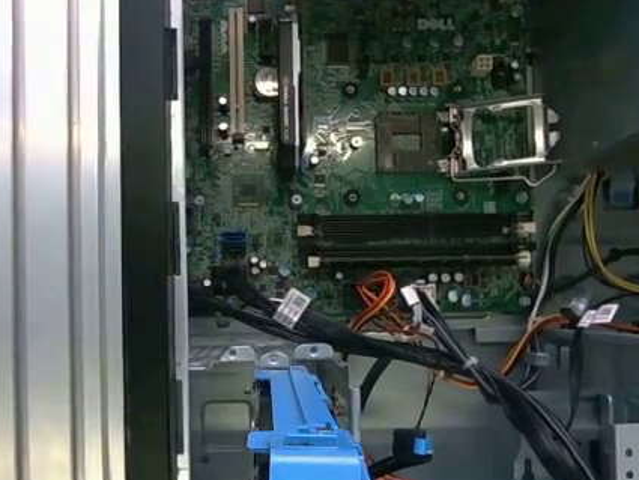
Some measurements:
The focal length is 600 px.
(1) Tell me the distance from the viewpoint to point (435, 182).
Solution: 16.8 in
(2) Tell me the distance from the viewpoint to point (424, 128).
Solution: 16.9 in
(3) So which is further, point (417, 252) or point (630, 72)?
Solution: point (417, 252)
